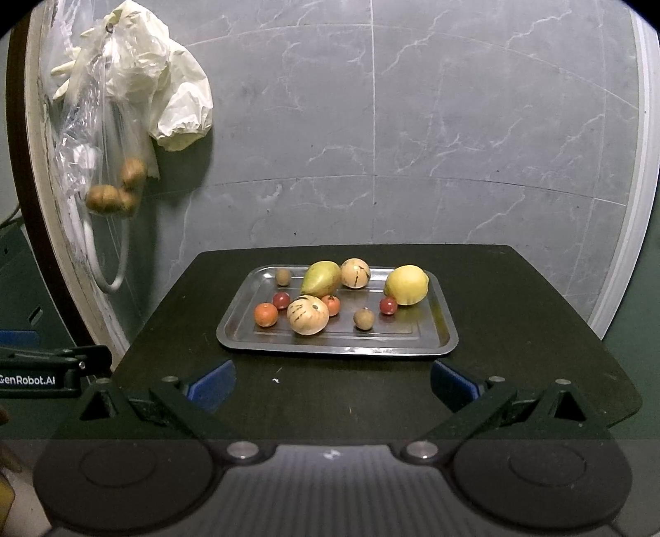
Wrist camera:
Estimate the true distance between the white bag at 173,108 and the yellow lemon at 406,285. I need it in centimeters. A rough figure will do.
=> 50 centimeters
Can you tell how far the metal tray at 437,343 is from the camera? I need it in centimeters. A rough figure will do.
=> 38 centimeters
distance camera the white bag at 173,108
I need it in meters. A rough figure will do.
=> 0.43 meters
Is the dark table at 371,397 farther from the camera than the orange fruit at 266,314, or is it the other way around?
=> the orange fruit
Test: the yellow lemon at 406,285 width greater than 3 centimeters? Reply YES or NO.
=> YES
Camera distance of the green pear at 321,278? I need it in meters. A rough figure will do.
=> 0.44 meters
